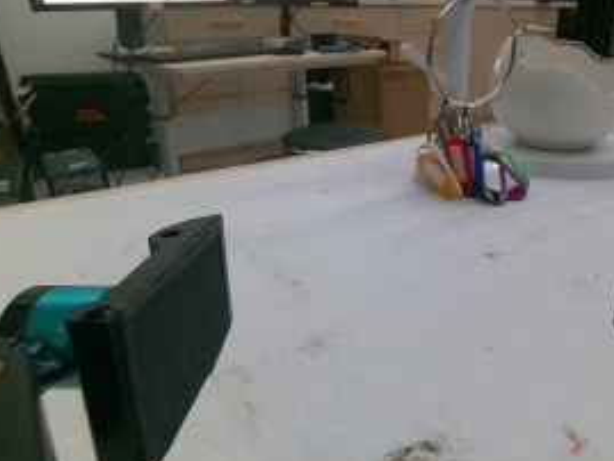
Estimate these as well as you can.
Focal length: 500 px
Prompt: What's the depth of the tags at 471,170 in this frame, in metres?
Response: 0.377

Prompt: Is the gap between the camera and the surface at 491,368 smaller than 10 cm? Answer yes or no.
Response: no

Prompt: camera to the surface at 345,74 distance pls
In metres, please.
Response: 2.240

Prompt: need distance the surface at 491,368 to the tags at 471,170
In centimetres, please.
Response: 21.3

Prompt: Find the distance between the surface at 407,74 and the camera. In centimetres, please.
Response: 211.8

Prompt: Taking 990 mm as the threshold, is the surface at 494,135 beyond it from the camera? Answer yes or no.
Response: no

